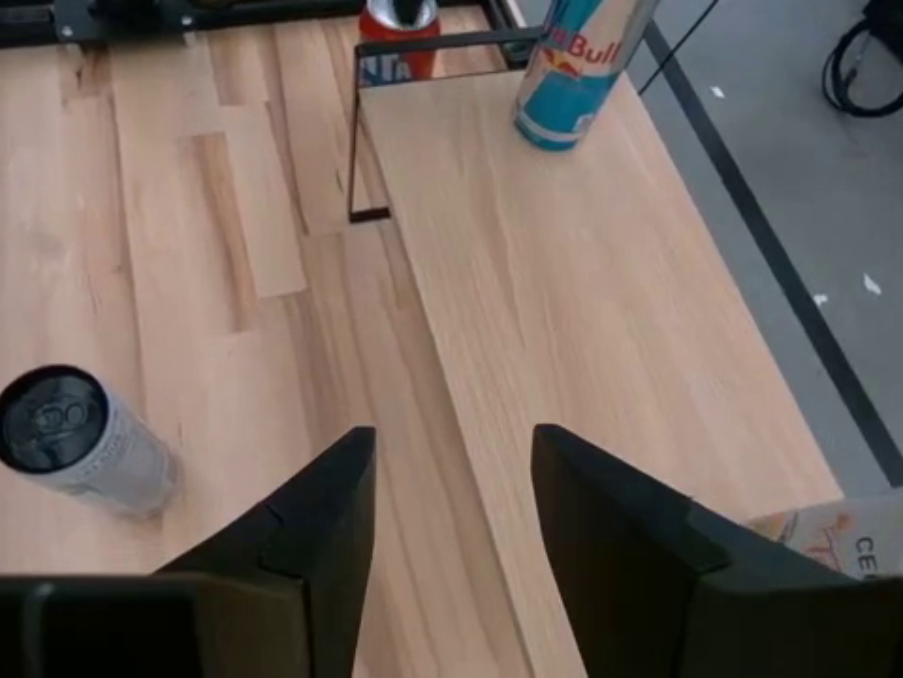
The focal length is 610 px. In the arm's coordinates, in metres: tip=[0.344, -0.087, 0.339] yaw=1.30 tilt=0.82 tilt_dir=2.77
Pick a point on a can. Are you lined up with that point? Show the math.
Can: at (72, 441)
Spot straight below the gripper: (368, 594)
Gap right in the image ≈ -0.151 m
Gap up in the image ≈ 0.054 m
Image right, in the arm's axes = (cos(yaw), sin(yaw)) = (cos(1.30), sin(1.30)) = (0.267, 0.964)
Image up, in the arm's axes = (-sin(yaw), cos(yaw)) = (-0.964, 0.267)
Move = gap right × image right + gap up × image up = -0.151 × (0.267, 0.964) + 0.054 × (-0.964, 0.267) = (-0.092, -0.131) m
New position = tip + move = (0.344, -0.087) + (-0.092, -0.131) = (0.252, -0.218) m
Length of the move = √((-0.092)² + (-0.131)²) = 0.160 m
Lined up (within 0.02 m)? 0.160 ≥ 0.02, so no
